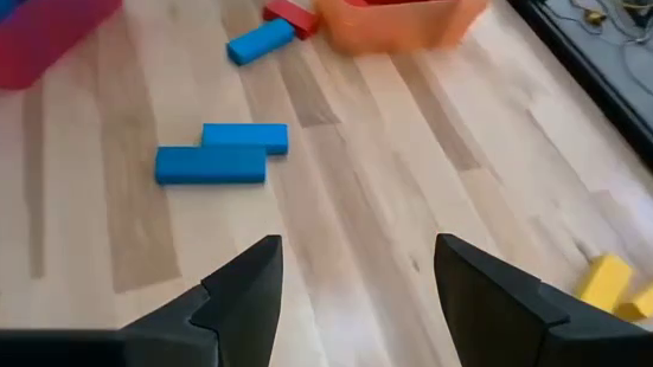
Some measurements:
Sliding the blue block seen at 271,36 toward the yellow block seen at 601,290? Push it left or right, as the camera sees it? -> right
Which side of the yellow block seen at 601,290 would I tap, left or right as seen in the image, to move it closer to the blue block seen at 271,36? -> right
